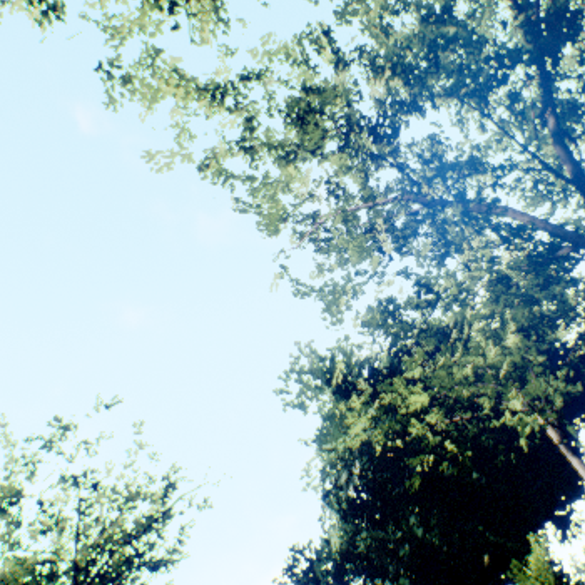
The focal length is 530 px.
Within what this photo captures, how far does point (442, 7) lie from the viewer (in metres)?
15.3

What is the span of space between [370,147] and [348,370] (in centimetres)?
2589

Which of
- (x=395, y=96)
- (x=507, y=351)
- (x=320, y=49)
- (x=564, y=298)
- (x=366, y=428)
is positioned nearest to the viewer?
(x=395, y=96)

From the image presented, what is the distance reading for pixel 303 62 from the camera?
16.2 m

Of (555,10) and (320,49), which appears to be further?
(555,10)

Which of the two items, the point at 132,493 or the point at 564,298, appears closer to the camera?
the point at 564,298

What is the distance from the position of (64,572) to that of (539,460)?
37.9 meters

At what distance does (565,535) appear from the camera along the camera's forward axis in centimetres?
5046

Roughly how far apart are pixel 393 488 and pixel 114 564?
19611mm

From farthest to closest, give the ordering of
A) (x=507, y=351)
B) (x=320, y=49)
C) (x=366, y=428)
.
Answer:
(x=366, y=428) > (x=507, y=351) > (x=320, y=49)

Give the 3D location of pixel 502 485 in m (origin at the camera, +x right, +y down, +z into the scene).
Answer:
(16.27, 14.62, 39.94)

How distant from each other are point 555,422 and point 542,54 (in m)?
19.0

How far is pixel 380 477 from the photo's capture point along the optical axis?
38905mm

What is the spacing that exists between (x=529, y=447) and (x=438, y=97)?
39.4 metres

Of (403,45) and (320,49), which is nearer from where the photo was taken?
(320,49)

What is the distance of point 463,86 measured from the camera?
17635mm

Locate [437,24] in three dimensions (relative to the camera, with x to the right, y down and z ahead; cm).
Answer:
(463, -854, 1576)

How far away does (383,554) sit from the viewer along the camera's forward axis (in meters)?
37.4

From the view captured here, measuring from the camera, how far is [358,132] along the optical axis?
15.7m

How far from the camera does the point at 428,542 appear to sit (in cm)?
3701

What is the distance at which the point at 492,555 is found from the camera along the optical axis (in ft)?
134

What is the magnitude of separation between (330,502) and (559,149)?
32.3 metres

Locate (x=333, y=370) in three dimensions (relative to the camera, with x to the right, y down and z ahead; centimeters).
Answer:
(376, 613, 4415)
